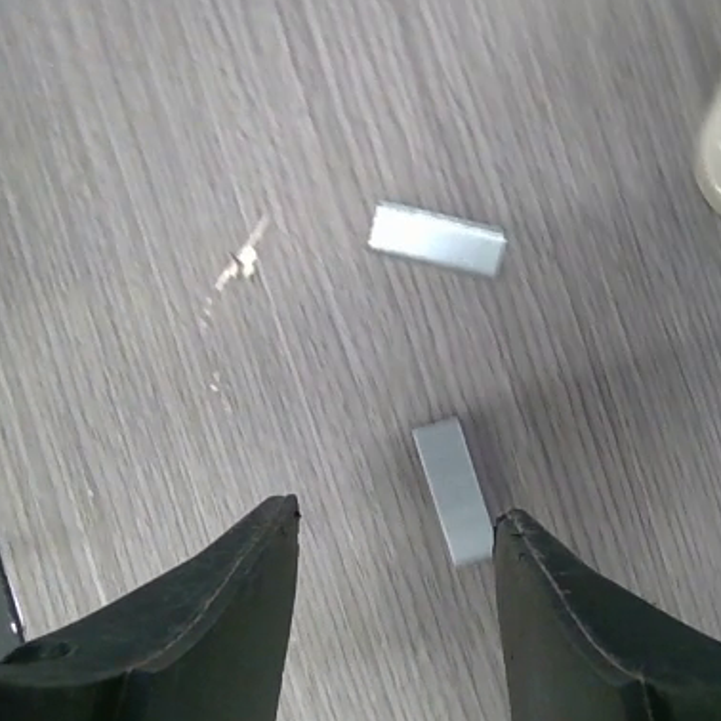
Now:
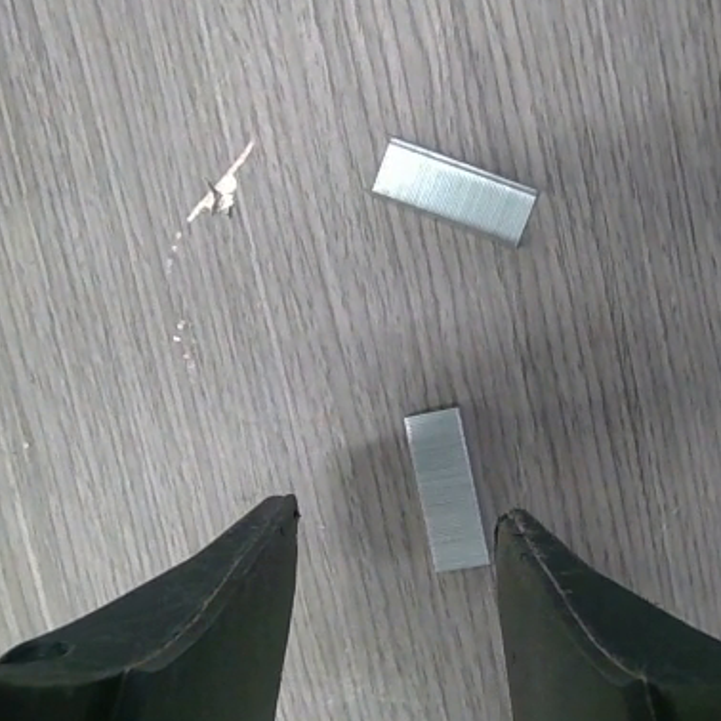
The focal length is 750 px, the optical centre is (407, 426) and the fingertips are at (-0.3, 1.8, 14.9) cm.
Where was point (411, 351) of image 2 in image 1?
[413, 376]
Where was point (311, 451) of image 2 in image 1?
[336, 471]
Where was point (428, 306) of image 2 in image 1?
[424, 336]
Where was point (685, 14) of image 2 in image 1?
[611, 79]
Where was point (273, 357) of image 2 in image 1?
[297, 394]
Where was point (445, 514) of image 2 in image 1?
[457, 512]
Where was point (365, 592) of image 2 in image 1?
[394, 591]
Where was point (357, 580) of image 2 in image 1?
[386, 581]
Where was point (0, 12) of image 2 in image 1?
[52, 137]
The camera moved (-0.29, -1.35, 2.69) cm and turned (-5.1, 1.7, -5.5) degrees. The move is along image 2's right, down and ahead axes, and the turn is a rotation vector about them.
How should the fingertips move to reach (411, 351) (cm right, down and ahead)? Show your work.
Same point in image 1: (413, 376)
Lens distortion: small
Corrected for the turn = (413, 376) rotated by (5.1, -1.7, 5.5) degrees = (399, 308)
Shift in y = 308 - 351 = -43 px
Pixels from centre = 308 - 426 = -118 px
Depth = (focal length * move down - pixels from centre * move ahead) / shift = (750 * (-1.35) - (-118) * 2.69) / (-43) = (-1012.5 - (-317.42)) / (-43) = -695.08 / (-43) = 16.2 cm
Right of the camera = (x - centre x) * depth / focal length = (411 - 407) * 16.2 / 750 = 0.1 cm
Down from the camera = (y - centre y) * depth / focal length = (351 - 426) * 16.2 / 750 = -1.6 cm
Offset = (right, down, depth) - fingertips = (0.1, -1.6, 16.2) - (-0.3, 1.8, 14.9) = (0.4, -3.4, 1.3) cm
If I closed now, would that point be between the fingertips? no
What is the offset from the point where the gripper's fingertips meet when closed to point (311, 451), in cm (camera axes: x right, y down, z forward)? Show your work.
Same point in image 1: (336, 471)
Lens distortion: small
Corrected for the turn = (336, 471) rotated by (5.1, -1.7, 5.5) degrees = (313, 396)
Shift in y = 396 - 451 = -55 px
Pixels from centre = 396 - 426 = -30 px
Depth = (focal length * move down - pixels from centre * move ahead) / shift = (750 * (-1.35) - (-30) * 2.69) / (-55) = (-1012.5 - (-80.7)) / (-55) = -931.8 / (-55) = 16.9 cm
Right of the camera = (x - centre x) * depth / focal length = (311 - 407) * 16.9 / 750 = -2.2 cm
Down from the camera = (y - centre y) * depth / focal length = (451 - 426) * 16.9 / 750 = 0.6 cm
Offset = (right, down, depth) - fingertips = (-2.2, 0.6, 16.9) - (-0.3, 1.8, 14.9) = (-1.9, -1.2, 2.0) cm
If I closed now, would that point be between the fingertips? no
